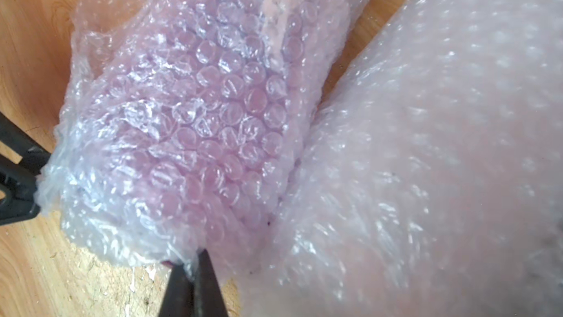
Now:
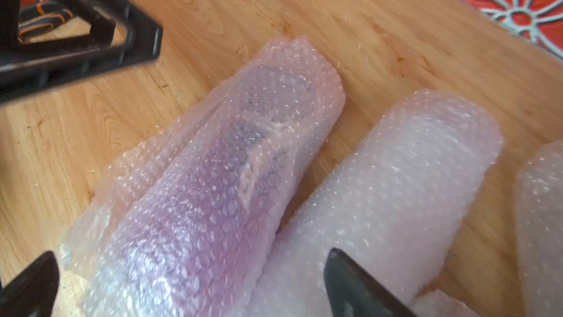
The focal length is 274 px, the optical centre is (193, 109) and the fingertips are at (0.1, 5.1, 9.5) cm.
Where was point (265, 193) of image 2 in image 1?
[312, 22]
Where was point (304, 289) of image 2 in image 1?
[385, 153]
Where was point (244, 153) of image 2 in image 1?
out of view
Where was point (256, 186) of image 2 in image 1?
[295, 11]
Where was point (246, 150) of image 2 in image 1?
out of view
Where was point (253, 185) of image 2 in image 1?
[288, 12]
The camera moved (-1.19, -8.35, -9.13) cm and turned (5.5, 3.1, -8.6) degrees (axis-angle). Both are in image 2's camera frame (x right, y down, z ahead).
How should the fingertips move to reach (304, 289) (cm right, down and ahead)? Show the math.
Match in image 1: (385, 153)
Lens distortion: small, but non-square pixels can throw off triangulation
Estimated depth ≈ 20.5 cm
Right of the camera ≈ 8.3 cm
Down from the camera ≈ 12.6 cm
From the fingertips = (right, down, depth) - fingertips = (8.3, 12.6, 20.5) - (0.1, 5.1, 9.5) = (8.2, 7.5, 11.0) cm
Between the fingers? no
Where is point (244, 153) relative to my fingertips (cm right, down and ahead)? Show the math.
Match in image 1: out of view, so can't triangulate
Estimated depth ≈ 24.0 cm
Right of the camera ≈ 4.5 cm
Down from the camera ≈ 3.6 cm
From the fingertips = (right, down, depth) - fingertips = (4.5, 3.6, 24.0) - (0.1, 5.1, 9.5) = (4.4, -1.5, 14.5) cm
Between the fingers? no
